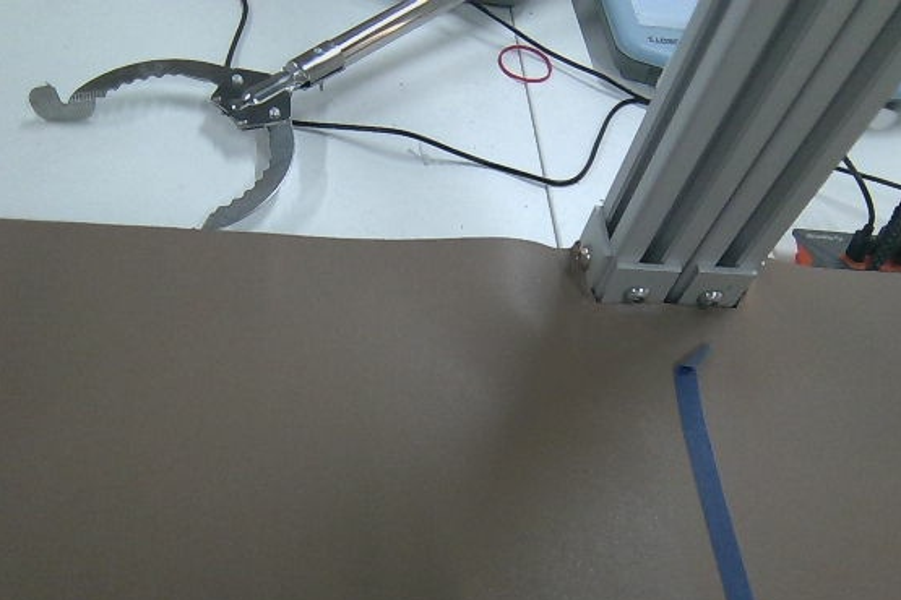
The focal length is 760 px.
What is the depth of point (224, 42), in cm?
53.5
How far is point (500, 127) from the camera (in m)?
0.54
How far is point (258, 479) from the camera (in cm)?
24.4
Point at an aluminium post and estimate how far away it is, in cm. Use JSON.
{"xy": [723, 161], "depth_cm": 25.5}
